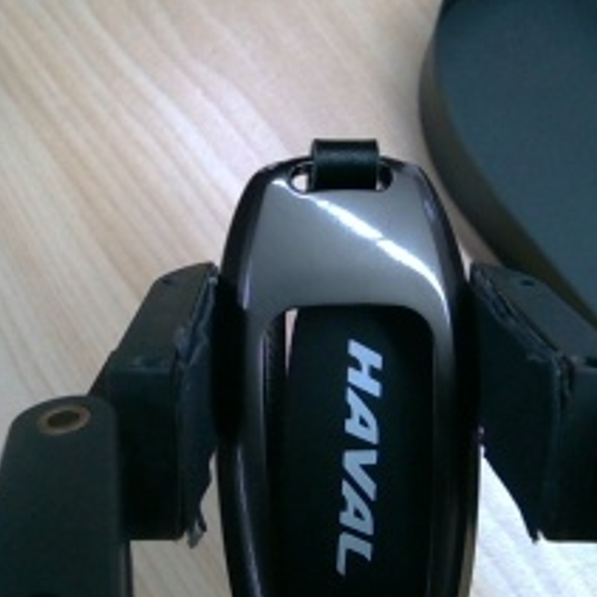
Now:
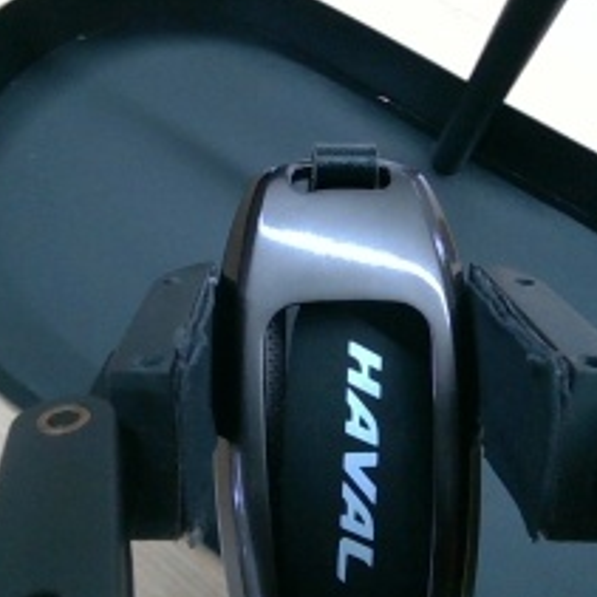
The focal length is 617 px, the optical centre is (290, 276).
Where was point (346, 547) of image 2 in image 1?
moved
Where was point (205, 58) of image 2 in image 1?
out of view
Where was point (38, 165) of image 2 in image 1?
[511, 41]
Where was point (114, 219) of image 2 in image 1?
[568, 108]
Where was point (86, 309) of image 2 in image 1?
[528, 173]
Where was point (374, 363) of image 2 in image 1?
moved
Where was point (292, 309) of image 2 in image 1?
moved
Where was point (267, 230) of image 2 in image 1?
moved
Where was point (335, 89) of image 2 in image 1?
out of view
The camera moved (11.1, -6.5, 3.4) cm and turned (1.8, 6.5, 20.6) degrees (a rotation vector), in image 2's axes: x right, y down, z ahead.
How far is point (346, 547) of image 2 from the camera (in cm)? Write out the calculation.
Same point in image 1: it moved, so can't triangulate
Estimated depth ≈ 8.3 cm
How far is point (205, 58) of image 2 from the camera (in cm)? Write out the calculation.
Same point in image 1: out of view, so can't triangulate
Estimated depth ≈ 22.7 cm
